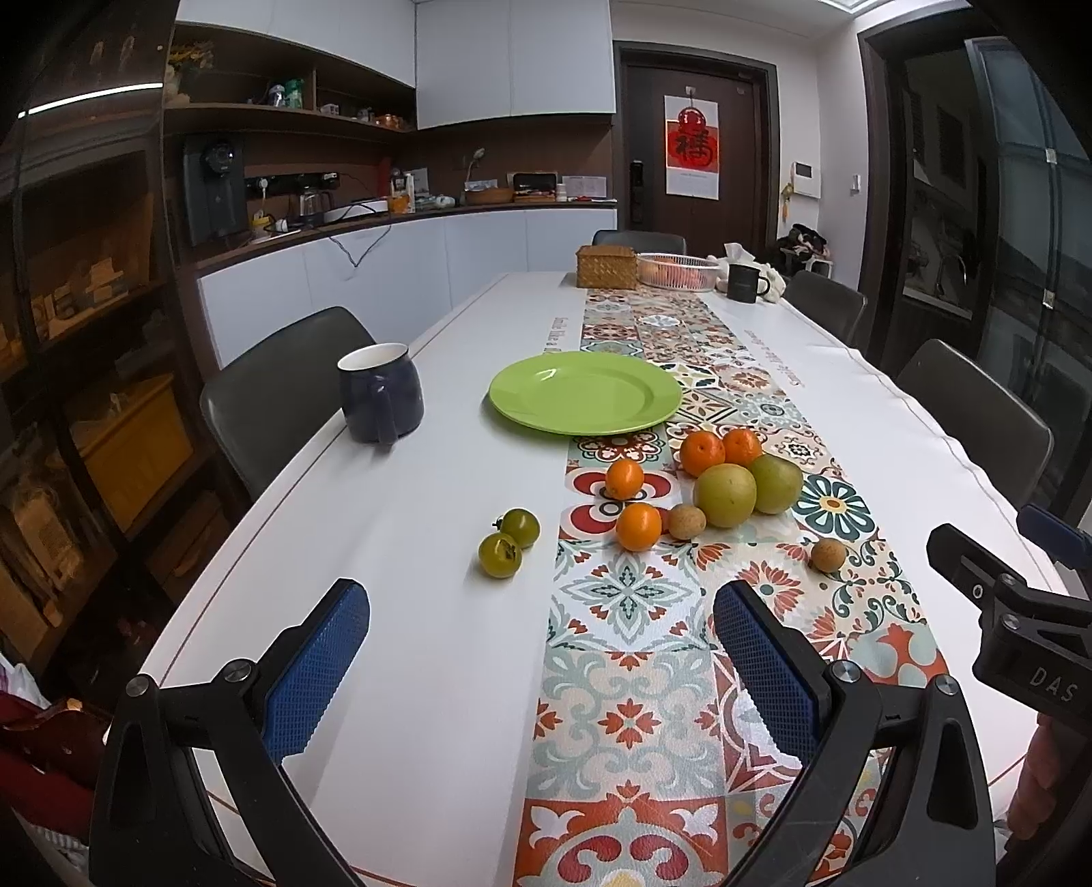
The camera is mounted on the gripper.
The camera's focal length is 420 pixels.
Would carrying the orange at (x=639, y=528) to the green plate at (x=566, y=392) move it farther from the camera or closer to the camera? farther
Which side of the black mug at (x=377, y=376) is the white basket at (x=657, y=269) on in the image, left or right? right
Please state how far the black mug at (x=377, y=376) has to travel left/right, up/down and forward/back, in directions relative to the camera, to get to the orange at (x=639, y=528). right 227 mm, down 129 mm, back 105 mm
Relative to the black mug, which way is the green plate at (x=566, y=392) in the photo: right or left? right
